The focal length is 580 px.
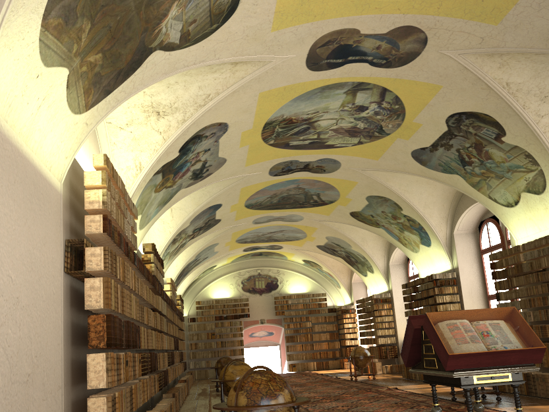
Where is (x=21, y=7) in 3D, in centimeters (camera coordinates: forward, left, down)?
(560, 244, -191)

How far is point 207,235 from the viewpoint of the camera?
25644mm

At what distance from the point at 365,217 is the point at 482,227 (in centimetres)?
508

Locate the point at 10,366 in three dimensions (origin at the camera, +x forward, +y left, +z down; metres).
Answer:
(5.71, 2.64, 1.61)

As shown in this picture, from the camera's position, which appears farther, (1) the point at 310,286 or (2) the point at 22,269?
(1) the point at 310,286

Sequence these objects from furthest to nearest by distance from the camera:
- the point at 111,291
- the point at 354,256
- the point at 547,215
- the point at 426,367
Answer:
the point at 354,256 > the point at 547,215 > the point at 111,291 > the point at 426,367

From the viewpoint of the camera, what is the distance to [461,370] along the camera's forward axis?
7296mm

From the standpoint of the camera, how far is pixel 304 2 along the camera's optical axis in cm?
1004

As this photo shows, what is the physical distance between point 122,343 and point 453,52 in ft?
28.4

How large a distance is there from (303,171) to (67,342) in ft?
42.4

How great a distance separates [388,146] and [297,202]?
754 centimetres

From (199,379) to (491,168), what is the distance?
82.9 feet

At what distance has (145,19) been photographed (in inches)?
315

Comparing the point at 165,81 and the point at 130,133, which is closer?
the point at 165,81

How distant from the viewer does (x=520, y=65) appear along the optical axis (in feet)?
40.9

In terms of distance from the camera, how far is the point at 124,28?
7.73 metres

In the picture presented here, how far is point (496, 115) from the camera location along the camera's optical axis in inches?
553

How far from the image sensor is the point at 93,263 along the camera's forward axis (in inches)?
337

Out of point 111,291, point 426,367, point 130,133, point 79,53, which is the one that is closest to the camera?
point 79,53

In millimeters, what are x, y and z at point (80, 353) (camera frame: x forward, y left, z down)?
(9229, 3135, 2370)

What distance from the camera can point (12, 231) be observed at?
6.02 meters

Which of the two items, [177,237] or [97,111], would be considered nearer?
[97,111]

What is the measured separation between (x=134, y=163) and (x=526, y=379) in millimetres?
10956
